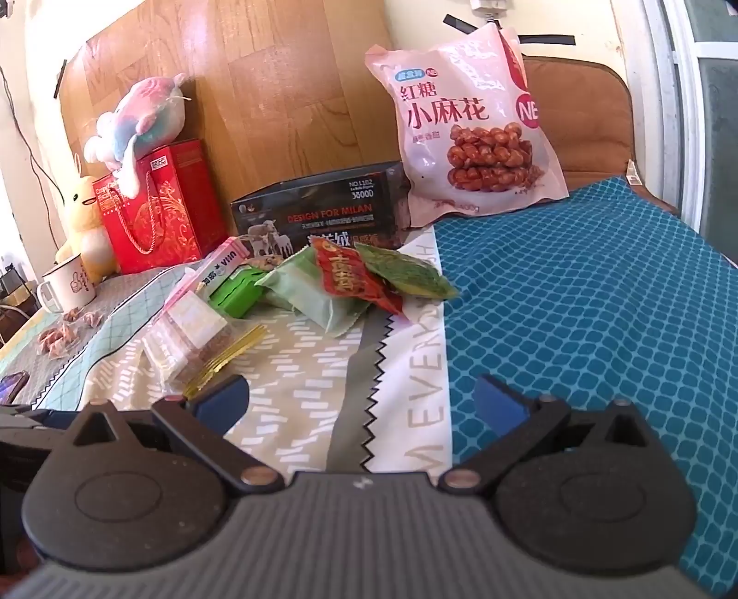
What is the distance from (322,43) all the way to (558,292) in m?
0.467

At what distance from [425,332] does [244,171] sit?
1.543ft

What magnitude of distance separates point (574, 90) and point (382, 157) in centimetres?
33.3

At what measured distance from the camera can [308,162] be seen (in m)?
0.516

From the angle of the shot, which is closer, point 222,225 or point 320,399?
point 320,399

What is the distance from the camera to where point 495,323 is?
0.197 meters

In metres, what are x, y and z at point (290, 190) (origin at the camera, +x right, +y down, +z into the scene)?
(-0.073, -0.110, 0.334)

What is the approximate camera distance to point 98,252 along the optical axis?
50.2 centimetres

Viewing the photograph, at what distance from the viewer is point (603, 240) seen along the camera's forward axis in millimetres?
248

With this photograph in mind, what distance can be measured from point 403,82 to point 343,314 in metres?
0.289

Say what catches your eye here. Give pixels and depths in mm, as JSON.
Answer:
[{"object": "black box", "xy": [323, 212], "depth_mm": 338}, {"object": "pale green pouch", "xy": [318, 295], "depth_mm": 237}, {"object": "blue patterned cloth", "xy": [599, 299], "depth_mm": 186}, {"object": "bright green pack", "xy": [235, 290], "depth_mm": 269}, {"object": "red gift bag", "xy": [161, 207], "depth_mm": 469}, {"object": "long pink box", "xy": [221, 267], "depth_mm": 296}]

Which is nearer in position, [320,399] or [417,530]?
[417,530]

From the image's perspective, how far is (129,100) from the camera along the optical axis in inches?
14.78

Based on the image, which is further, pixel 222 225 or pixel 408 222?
pixel 222 225

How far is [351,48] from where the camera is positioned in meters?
0.404

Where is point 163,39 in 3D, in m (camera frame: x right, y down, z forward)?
(-0.369, -0.476, 0.416)

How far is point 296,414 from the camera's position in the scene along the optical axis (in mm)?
169

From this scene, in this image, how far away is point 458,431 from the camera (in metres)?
0.138
